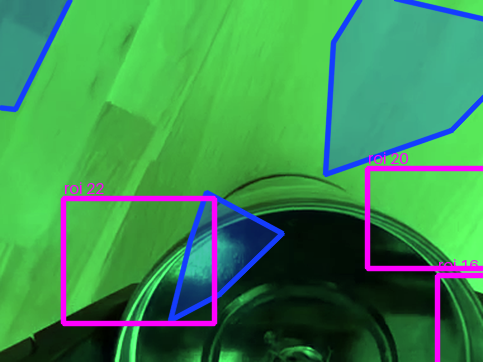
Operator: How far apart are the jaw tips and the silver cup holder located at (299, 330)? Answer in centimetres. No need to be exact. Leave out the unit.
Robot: 2
